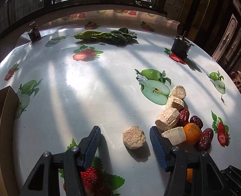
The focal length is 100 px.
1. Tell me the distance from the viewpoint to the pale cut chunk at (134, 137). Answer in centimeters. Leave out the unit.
11
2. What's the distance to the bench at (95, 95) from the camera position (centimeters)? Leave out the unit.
16
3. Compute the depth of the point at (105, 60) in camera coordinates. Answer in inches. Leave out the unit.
8
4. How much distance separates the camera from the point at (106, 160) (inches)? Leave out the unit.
4
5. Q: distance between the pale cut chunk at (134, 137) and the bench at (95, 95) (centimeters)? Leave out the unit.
9
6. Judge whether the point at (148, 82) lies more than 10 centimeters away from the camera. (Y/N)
Y
